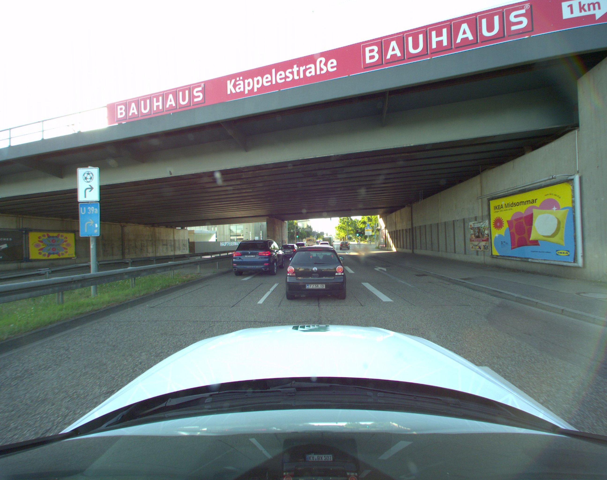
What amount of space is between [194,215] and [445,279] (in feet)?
83.0

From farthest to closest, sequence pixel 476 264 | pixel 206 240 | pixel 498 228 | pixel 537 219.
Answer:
pixel 206 240
pixel 476 264
pixel 498 228
pixel 537 219

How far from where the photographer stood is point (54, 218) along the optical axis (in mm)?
22490

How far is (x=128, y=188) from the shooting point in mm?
13328

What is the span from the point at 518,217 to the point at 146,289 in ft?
44.8

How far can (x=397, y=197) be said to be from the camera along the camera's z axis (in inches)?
772

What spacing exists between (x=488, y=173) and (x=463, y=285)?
644 cm

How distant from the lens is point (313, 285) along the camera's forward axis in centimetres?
558

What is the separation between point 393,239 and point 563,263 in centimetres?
2062

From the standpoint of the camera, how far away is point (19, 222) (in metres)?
19.8

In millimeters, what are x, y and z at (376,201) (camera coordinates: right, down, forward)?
(6445, -3450, 21326)

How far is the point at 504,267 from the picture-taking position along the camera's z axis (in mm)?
9967

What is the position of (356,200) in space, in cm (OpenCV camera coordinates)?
(439, -341, 2034)

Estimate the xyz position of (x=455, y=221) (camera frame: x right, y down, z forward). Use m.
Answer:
(8.96, -1.03, 13.80)

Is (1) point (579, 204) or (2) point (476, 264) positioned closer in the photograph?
(1) point (579, 204)

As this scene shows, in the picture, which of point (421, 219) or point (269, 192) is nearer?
point (269, 192)

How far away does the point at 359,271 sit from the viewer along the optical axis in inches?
475

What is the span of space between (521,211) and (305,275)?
918cm

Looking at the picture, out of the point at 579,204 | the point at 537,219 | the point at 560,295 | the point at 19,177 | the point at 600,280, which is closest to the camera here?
the point at 560,295

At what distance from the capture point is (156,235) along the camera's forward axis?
35424 mm

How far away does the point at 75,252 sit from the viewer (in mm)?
24085

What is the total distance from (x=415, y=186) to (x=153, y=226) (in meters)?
37.1

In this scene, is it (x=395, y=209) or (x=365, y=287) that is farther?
(x=395, y=209)
